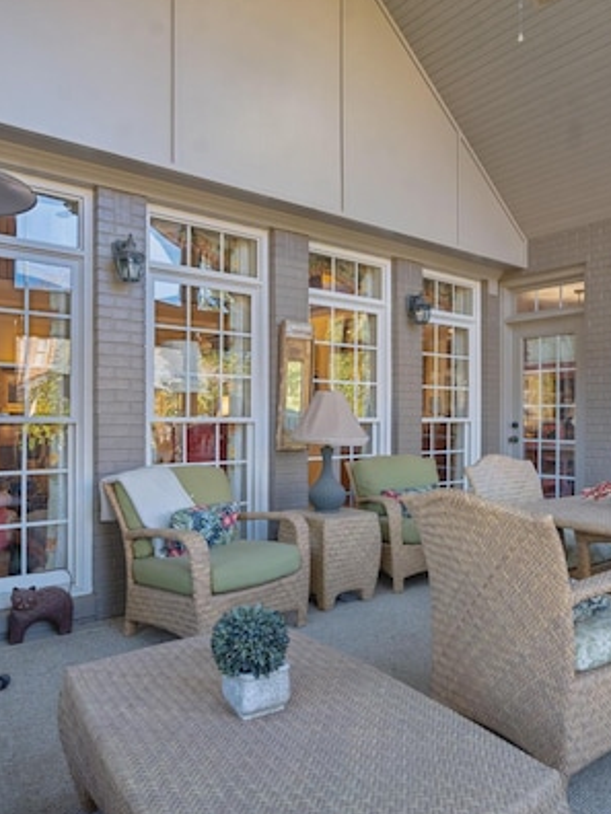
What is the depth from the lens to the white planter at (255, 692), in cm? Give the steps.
Edges: (222, 695), (291, 683)
True size across the view ≈ 18.0 cm
Size in the image = √((291 − 222)² + (695 − 683)²) = 70 px
Focal length ≈ 620 px
Distance = focal length × true size / size in the image = 620 × 18.0 / 70 = 159.4 cm
